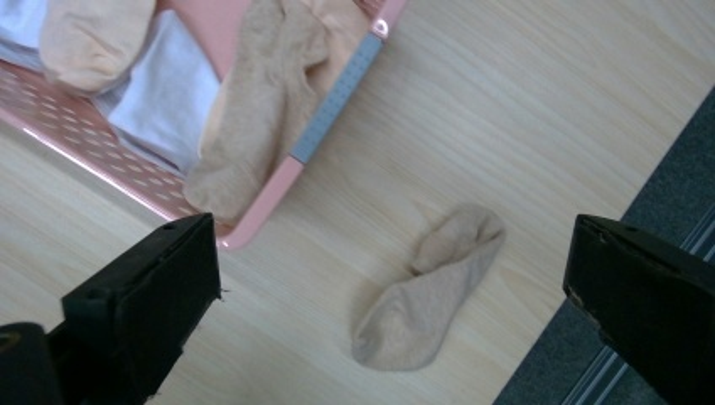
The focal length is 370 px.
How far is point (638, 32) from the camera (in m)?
0.28
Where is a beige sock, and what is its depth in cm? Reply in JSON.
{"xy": [400, 333], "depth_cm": 27.7}
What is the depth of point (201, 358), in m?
0.28
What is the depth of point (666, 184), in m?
0.95
